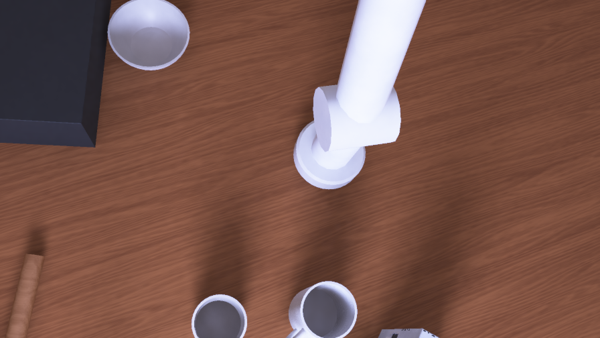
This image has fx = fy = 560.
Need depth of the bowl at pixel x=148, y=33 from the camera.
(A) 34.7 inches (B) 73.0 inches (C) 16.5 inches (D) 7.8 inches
A
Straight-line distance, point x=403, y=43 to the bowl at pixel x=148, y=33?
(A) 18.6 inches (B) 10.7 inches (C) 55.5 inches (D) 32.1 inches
A
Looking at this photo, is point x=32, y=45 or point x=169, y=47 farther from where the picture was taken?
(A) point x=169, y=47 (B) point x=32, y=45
A
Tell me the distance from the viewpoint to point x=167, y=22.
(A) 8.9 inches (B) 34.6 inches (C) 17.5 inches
B
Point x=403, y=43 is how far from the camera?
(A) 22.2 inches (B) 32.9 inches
A
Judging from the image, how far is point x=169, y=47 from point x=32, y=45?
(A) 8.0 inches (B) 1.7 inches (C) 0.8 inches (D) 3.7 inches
A
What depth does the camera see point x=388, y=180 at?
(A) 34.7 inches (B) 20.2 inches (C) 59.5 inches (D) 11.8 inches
A
